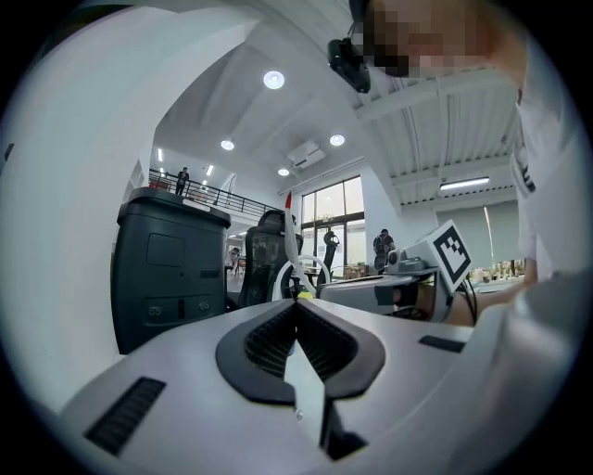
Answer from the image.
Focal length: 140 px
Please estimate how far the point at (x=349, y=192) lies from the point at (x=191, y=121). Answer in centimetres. 640 cm
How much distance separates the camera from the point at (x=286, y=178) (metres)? 6.66 m
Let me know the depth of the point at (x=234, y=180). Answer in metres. 5.38 m
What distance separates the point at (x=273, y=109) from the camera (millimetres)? 3379 mm
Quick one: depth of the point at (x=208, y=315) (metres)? 0.56 m
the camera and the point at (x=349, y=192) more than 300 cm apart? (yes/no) Yes
